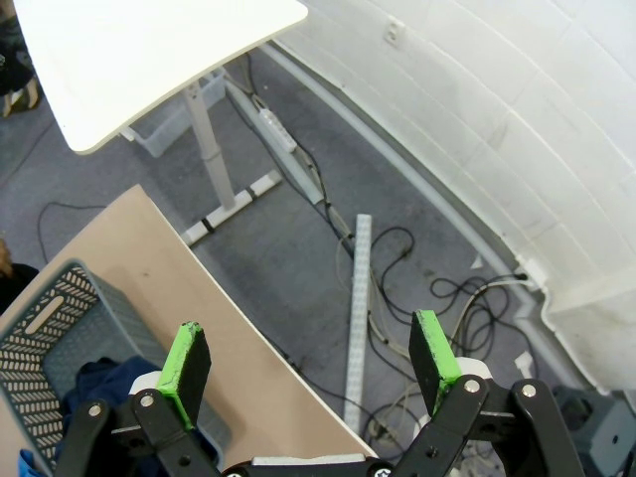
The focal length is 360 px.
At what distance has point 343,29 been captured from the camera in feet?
4.30

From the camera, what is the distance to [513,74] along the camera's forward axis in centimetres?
88.2

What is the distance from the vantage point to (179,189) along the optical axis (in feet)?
4.93

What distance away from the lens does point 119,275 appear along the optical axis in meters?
0.49

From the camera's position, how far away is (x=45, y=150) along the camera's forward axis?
1531mm

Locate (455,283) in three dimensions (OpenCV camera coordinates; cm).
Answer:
(58.1, 15.2, 145.1)

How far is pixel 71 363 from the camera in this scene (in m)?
0.44

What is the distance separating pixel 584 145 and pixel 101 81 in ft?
4.16

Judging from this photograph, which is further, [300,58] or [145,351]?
[300,58]

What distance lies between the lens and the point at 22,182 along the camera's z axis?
1.46m

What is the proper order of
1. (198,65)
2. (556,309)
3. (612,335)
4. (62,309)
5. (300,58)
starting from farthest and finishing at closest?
(300,58), (556,309), (612,335), (198,65), (62,309)

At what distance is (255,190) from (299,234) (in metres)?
0.27

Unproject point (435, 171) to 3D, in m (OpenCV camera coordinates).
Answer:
(0.520, -0.338, 1.522)

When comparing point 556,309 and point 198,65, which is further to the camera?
point 556,309

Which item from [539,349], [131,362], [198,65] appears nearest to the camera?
[131,362]

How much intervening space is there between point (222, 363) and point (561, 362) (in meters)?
1.59

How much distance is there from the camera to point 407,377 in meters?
1.33

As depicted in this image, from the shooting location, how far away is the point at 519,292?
1450 mm

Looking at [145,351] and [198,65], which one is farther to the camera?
[198,65]

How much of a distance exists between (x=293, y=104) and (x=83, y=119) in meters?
1.23

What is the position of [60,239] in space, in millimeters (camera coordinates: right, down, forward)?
(-1203, -36, 1382)

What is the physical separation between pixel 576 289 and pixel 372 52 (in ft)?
4.15

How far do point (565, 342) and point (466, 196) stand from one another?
0.81 meters
